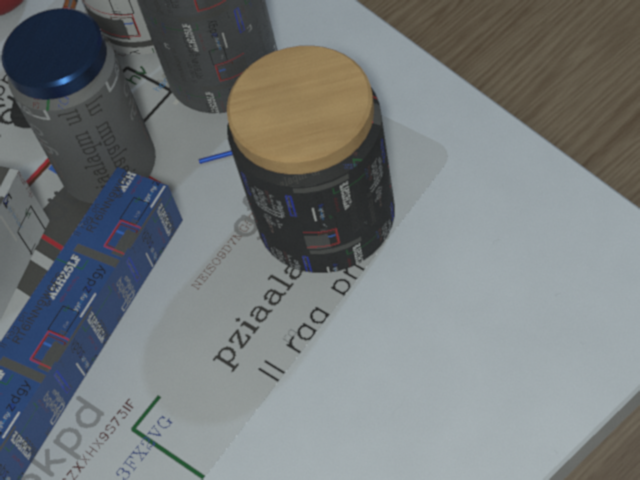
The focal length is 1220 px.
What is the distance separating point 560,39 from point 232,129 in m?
1.35

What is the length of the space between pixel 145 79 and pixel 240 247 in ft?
0.53

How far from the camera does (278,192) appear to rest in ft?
2.24

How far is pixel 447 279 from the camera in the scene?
0.75m

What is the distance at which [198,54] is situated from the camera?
0.78m

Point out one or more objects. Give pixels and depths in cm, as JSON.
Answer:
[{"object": "jar", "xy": [76, 100], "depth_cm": 71.9}]

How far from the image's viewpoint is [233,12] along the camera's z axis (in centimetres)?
75.9

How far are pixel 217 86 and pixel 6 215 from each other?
16.1 centimetres

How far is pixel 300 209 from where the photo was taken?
693 mm

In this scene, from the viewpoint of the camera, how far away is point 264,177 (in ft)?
2.22

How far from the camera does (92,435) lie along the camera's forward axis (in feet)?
2.38

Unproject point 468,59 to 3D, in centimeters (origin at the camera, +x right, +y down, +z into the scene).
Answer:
(23.5, -28.6, 193.1)

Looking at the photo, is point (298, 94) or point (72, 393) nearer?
point (298, 94)

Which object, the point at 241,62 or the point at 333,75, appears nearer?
the point at 333,75

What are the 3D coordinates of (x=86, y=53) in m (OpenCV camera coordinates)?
(-0.136, -0.109, 0.713)

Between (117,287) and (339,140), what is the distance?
7.03 inches

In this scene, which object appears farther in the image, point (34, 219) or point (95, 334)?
point (34, 219)

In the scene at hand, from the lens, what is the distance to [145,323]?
2.493ft
